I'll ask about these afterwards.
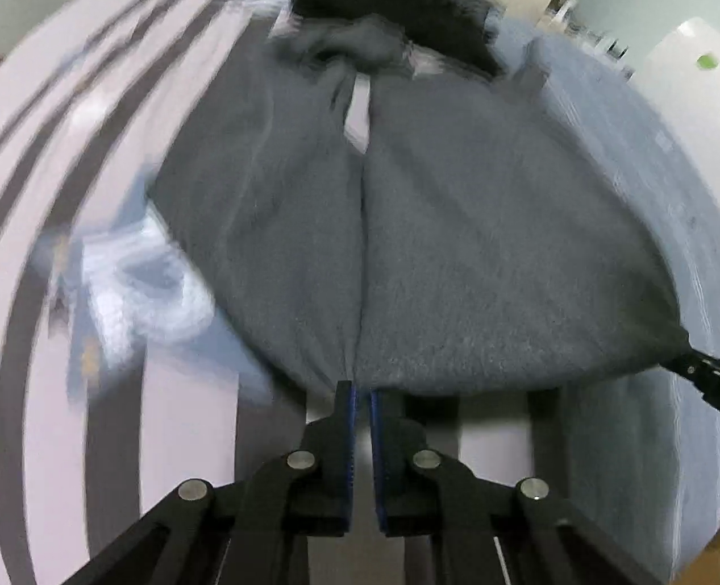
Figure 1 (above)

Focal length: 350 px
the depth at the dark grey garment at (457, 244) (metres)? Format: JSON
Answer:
{"estimate_m": 0.204}
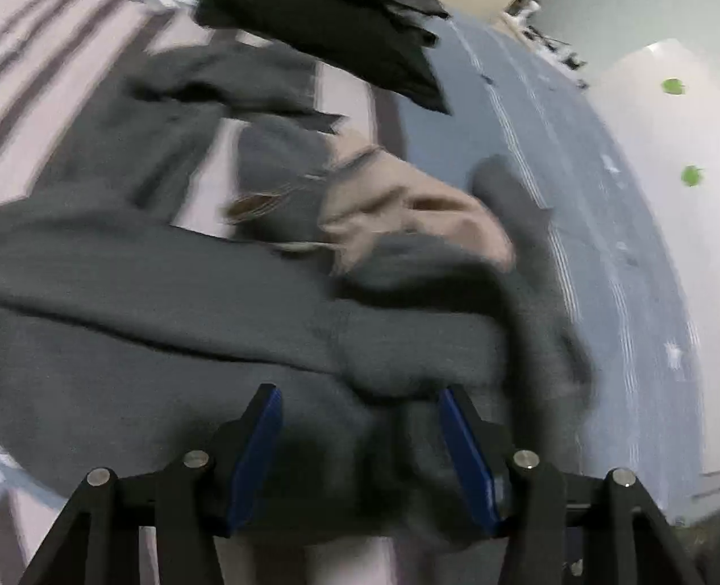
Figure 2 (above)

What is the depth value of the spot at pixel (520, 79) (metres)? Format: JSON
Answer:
{"estimate_m": 0.590}
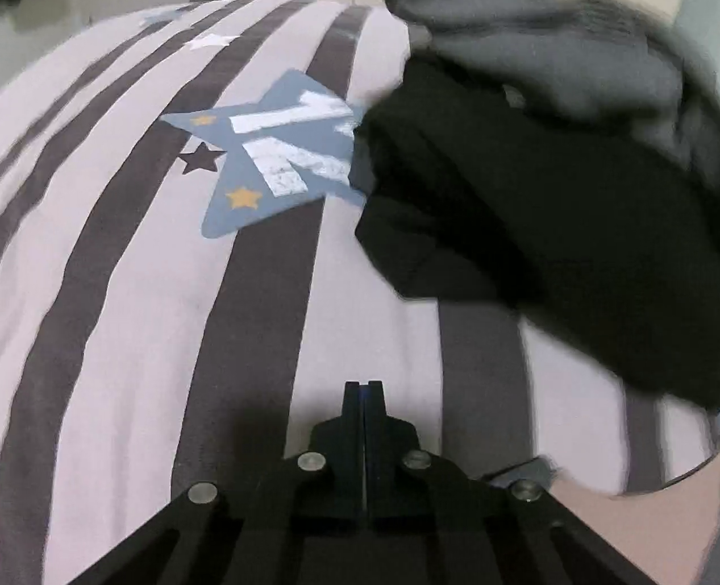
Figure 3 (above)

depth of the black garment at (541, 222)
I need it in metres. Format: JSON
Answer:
{"estimate_m": 0.140}
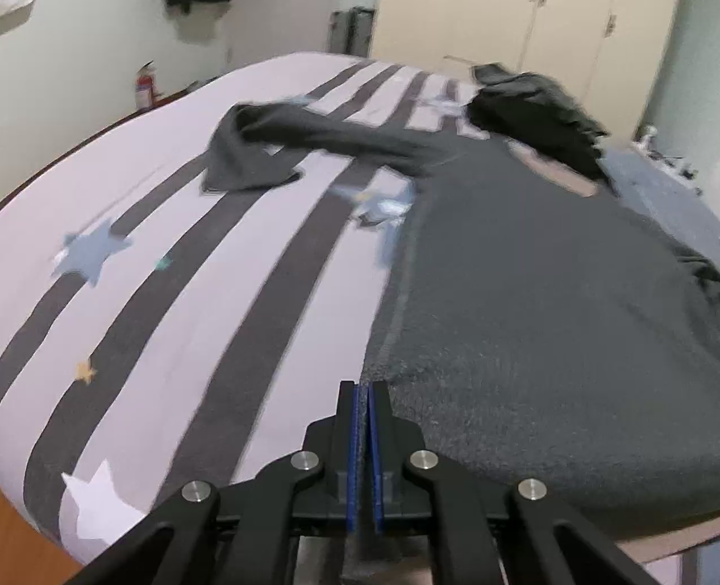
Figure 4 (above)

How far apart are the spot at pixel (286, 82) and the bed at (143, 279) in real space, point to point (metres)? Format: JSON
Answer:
{"estimate_m": 0.690}
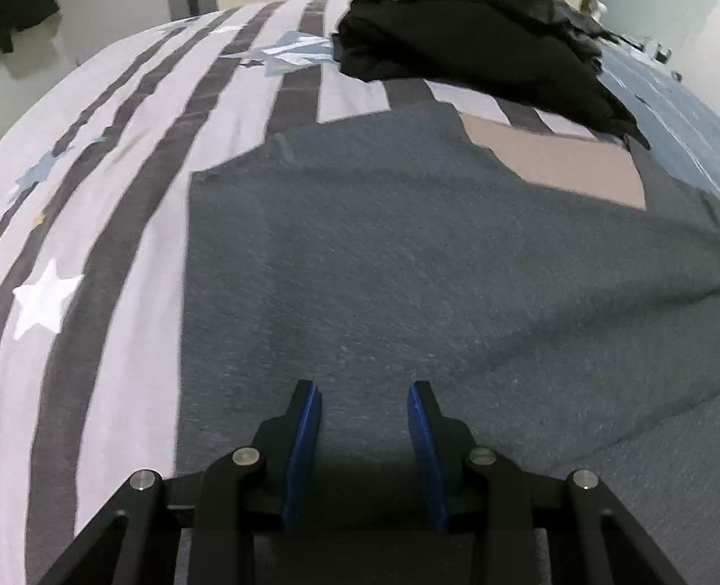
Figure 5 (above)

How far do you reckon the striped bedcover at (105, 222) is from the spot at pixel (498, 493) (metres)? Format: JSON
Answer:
{"estimate_m": 0.253}
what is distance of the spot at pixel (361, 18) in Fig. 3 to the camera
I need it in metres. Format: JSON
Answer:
{"estimate_m": 0.438}
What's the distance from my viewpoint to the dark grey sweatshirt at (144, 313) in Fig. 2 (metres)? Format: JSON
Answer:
{"estimate_m": 0.156}
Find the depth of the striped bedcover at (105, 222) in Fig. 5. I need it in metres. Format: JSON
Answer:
{"estimate_m": 0.187}
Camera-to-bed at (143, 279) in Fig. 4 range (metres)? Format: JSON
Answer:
{"estimate_m": 0.255}
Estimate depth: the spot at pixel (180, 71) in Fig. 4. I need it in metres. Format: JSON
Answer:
{"estimate_m": 1.787}
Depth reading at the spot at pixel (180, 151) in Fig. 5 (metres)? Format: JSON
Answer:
{"estimate_m": 0.232}
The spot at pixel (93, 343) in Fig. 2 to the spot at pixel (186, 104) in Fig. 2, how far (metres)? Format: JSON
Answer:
{"estimate_m": 0.202}
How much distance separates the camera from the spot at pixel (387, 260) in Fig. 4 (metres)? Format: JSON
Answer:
{"estimate_m": 0.306}
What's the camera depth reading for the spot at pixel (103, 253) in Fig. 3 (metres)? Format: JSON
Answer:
{"estimate_m": 0.169}
